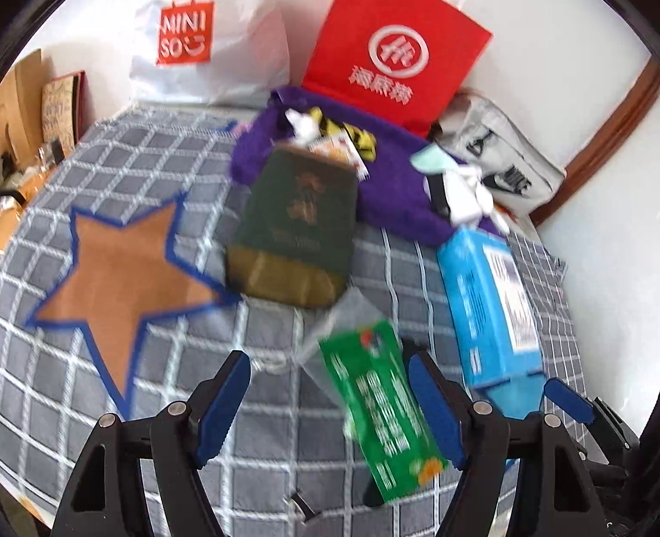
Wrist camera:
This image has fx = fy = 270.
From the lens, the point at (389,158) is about 367 mm away.
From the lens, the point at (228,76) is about 261 mm away.
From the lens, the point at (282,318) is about 194 mm away.
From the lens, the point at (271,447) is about 141 mm away.
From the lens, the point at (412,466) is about 132 mm away.
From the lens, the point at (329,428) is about 162 mm away.
